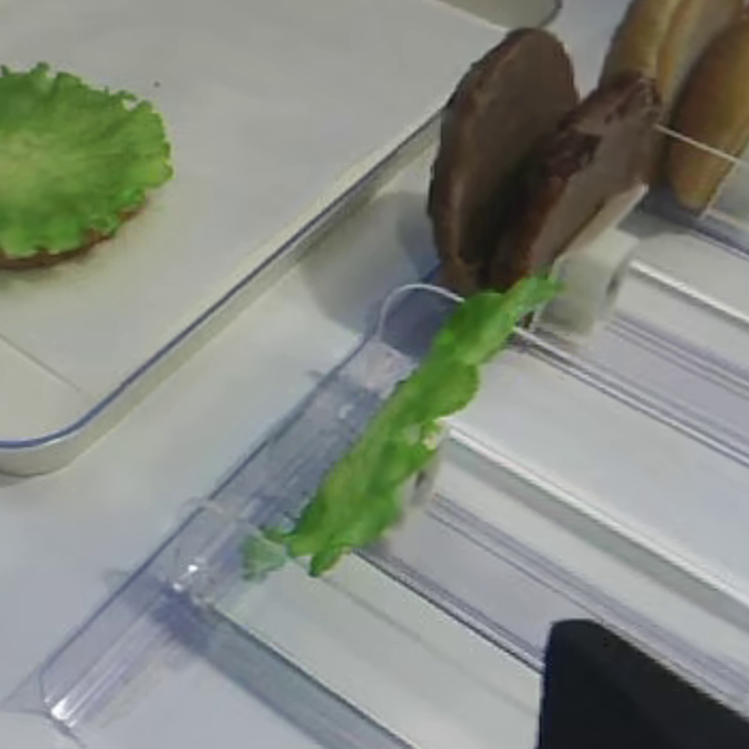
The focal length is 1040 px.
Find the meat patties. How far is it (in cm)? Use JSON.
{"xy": [538, 155], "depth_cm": 32.8}
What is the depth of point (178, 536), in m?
0.336
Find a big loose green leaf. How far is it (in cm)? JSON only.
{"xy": [399, 433], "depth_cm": 25.2}
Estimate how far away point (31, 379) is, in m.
0.371
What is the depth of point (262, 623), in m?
0.318
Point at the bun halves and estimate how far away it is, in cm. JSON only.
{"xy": [730, 48], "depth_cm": 37.4}
